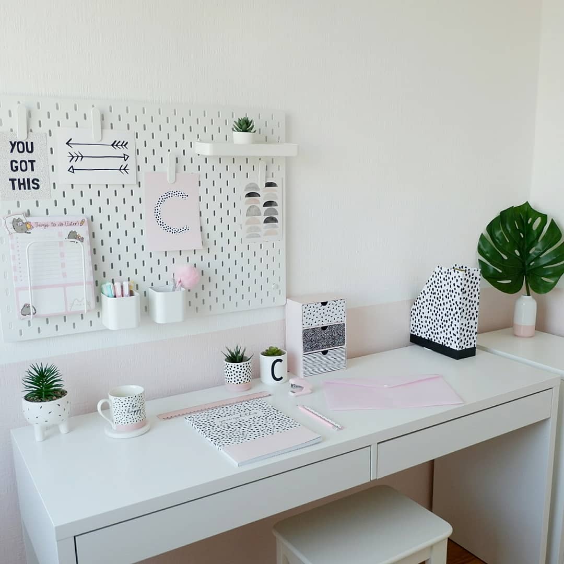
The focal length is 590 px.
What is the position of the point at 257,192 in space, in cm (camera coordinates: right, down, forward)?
(-7, -25, 166)

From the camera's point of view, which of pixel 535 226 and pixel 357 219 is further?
pixel 535 226

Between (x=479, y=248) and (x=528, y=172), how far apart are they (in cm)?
41

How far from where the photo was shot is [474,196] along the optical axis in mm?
2162

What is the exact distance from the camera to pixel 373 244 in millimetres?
1935

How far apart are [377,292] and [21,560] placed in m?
1.28

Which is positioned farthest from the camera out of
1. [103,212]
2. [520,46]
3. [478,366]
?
[520,46]

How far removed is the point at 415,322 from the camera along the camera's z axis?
6.63 feet

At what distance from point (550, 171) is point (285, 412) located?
1472mm

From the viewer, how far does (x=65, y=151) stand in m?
1.37

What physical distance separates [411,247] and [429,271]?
0.13 meters

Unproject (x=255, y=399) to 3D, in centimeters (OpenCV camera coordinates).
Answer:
(-7, 31, 156)

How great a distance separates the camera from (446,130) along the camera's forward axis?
204 centimetres

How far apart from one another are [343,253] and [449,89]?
70 centimetres

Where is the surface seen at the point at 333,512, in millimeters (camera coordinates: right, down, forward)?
(135, 606, 1543)

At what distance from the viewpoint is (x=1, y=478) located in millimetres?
1419

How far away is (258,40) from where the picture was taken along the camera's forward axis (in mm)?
1613

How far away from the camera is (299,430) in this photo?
53.2 inches

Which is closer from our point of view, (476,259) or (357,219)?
(357,219)

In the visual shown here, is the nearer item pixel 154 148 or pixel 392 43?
pixel 154 148

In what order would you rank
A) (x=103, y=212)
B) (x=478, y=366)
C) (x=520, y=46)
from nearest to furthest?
(x=103, y=212) < (x=478, y=366) < (x=520, y=46)

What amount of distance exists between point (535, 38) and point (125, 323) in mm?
1835

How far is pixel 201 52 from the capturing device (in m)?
1.53
